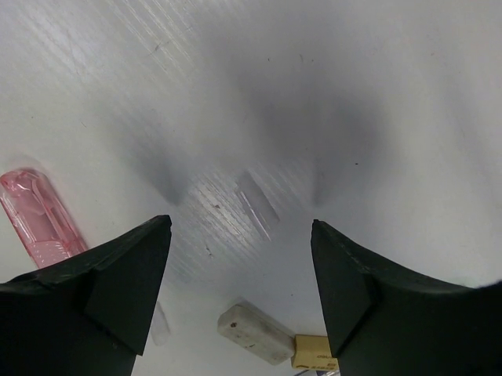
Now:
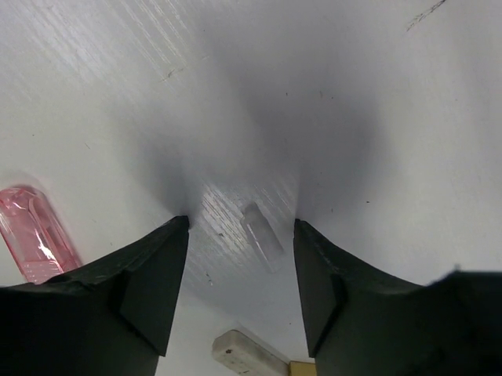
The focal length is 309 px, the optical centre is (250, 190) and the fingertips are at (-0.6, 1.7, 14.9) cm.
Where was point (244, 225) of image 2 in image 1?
[238, 194]
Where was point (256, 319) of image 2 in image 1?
[258, 292]
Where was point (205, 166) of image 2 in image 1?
[197, 143]
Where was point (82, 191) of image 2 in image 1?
[82, 171]
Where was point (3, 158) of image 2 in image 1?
[5, 142]
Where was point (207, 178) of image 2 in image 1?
[200, 152]
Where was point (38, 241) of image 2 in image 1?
[44, 221]
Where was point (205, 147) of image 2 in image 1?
[195, 121]
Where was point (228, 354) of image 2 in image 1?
[233, 328]
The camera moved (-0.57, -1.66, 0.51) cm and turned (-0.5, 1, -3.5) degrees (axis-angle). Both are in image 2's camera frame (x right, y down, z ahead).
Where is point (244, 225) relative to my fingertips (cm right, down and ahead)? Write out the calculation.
Same point in image 1: (238, 194)
Lens distortion: small
Without the rotation = (238, 194) rotated by (0.5, -1, 3.5) degrees = (232, 190)
Shift in y = 190 − 225 = -35 px
Pixels from centre = 190 − 190 = 0 px
Depth = (focal length × move down − pixels from centre × move ahead) / shift = (309 × (-1.66) − 0 × 0.51) / (-35) = (-512.94 − 0) / (-35) = -512.94 / (-35) = 14.7 cm
Right of the camera = (x − centre x) × depth / focal length = (244 − 250) × 14.7 / 309 = -0.3 cm
Down from the camera = (y − centre y) × depth / focal length = (225 − 190) × 14.7 / 309 = 1.7 cm
Offset = (right, down, depth) − fingertips = (-0.3, 1.7, 14.7) − (-0.6, 1.7, 14.9) = (0.3, 0.0, -0.2) cm
Between the fingers? yes
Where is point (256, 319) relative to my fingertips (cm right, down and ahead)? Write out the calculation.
Same point in image 1: (258, 292)
Lens distortion: small
Without the rotation = (258, 292) rotated by (0.5, -1, 3.5) degrees = (246, 289)
Shift in y = 289 − 319 = -30 px
Pixels from centre = 289 − 190 = 99 px
Depth = (focal length × move down − pixels from centre × move ahead) / shift = (309 × (-1.66) − 99 × 0.51) / (-30) = (-512.94 − 50.49) / (-30) = -563.43 / (-30) = 18.8 cm
Right of the camera = (x − centre x) × depth / focal length = (256 − 250) × 18.8 / 309 = 0.4 cm
Down from the camera = (y − centre y) × depth / focal length = (319 − 190) × 18.8 / 309 = 7.8 cm
Offset = (right, down, depth) − fingertips = (0.4, 7.8, 18.8) − (-0.6, 1.7, 14.9) = (1.0, 6.1, 3.9) cm
Between the fingers? no
